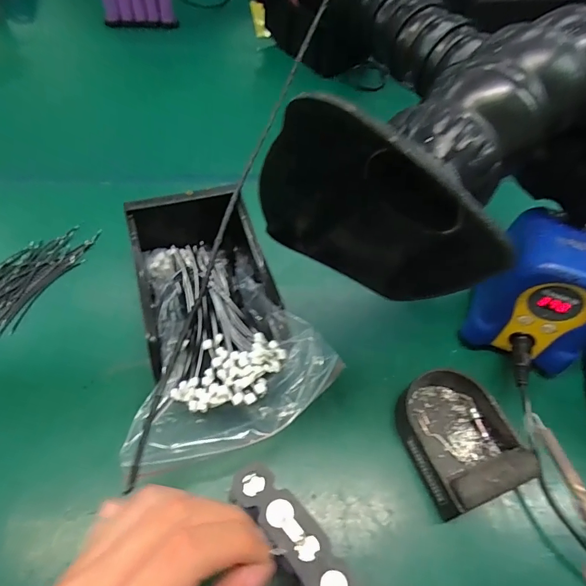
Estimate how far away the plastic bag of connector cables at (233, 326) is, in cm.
34.2
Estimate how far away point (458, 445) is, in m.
0.309
